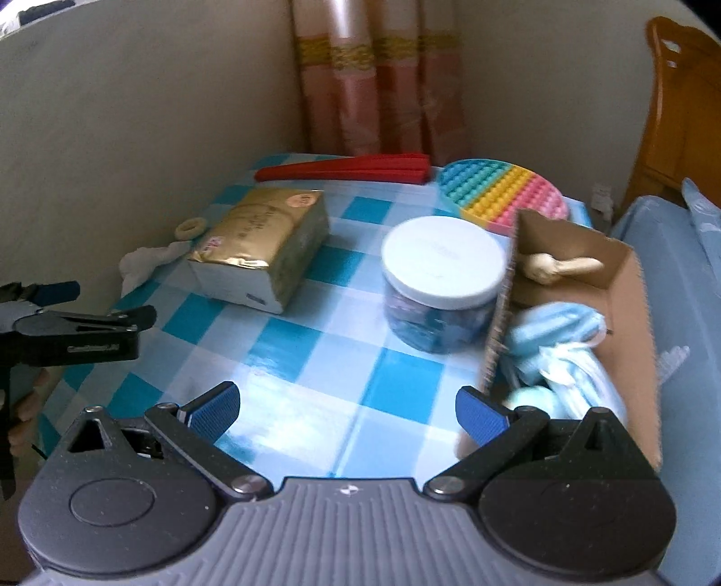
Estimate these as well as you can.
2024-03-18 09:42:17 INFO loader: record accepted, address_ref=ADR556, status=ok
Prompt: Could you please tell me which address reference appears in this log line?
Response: ADR556

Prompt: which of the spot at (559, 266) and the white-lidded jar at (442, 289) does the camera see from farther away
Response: the spot at (559, 266)

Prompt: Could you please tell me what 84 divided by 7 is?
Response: 12

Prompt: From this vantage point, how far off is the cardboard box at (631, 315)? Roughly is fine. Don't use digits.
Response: twenty-two centimetres

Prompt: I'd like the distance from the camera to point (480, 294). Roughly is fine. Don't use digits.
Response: twenty-two centimetres

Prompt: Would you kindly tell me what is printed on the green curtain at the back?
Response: The curtain is pinkish, not green.

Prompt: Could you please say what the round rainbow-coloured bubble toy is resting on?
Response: It is on the table with the checked cover.

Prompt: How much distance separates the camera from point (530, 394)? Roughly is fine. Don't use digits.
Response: nineteen centimetres

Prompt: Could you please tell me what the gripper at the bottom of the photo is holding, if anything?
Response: The gripper isn't holding anything; its jaws are open and empty.

